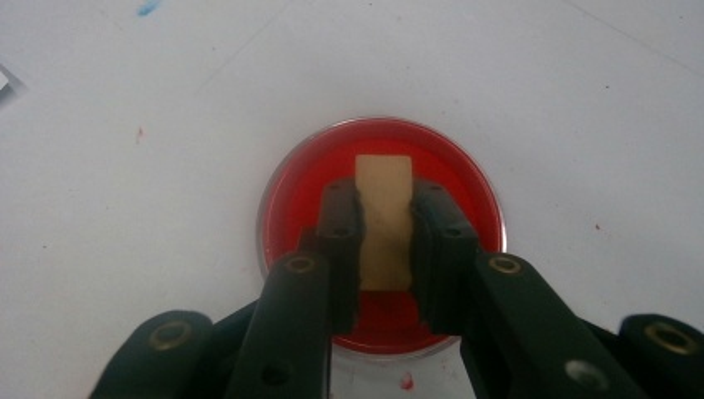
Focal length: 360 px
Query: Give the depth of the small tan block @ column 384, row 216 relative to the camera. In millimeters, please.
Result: Looks like 93mm.
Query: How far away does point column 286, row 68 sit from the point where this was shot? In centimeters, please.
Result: I'd estimate 14.6cm.
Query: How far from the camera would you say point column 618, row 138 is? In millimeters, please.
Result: About 141mm.
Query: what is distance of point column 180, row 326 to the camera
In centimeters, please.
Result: Close to 6.2cm.
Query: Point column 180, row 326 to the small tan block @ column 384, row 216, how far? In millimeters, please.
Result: Somewhere around 52mm.
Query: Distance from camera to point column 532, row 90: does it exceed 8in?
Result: no
